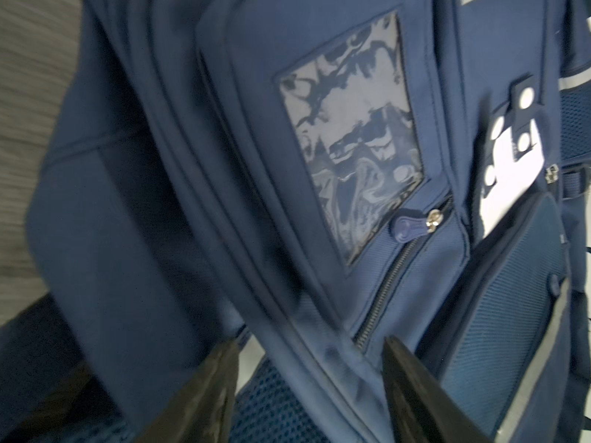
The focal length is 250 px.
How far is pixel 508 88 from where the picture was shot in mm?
162

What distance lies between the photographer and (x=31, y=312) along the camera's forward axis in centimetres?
9.2

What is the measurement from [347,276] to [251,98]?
79 millimetres

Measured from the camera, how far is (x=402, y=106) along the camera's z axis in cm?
11.5

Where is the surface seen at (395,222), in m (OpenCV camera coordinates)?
(0.051, 0.000, 0.123)

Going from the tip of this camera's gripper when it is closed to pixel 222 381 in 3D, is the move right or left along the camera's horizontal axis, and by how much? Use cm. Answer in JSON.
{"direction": "left", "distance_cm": 2.7}

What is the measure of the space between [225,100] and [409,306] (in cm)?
13.0

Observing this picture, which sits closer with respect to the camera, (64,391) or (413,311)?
(64,391)

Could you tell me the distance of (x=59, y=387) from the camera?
101mm

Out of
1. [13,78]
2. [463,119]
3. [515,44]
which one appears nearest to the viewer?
[13,78]

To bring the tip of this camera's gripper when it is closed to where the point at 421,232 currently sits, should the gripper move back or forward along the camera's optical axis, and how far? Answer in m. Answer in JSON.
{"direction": "forward", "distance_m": 0.035}

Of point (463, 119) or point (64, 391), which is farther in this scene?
point (463, 119)

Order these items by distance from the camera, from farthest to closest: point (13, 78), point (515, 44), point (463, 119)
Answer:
point (515, 44) → point (463, 119) → point (13, 78)

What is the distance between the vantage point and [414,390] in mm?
69

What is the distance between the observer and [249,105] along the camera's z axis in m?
0.07

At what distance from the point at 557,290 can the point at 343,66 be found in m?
0.26

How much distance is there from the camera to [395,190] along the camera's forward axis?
12.2cm

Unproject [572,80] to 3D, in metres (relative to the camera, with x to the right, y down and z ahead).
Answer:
(0.253, -0.121, 0.212)

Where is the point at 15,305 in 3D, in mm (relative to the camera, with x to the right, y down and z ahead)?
(-100, 28, 93)

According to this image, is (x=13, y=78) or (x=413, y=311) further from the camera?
(x=413, y=311)

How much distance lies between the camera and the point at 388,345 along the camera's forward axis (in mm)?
90

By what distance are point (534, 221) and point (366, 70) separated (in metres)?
0.18

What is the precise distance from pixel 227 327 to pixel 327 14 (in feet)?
0.39

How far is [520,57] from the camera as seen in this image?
16.3cm

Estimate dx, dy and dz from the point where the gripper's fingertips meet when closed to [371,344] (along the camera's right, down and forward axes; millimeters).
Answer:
(34, 9, 27)

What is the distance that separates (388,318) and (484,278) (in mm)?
75

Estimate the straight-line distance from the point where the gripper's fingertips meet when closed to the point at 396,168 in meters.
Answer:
0.09
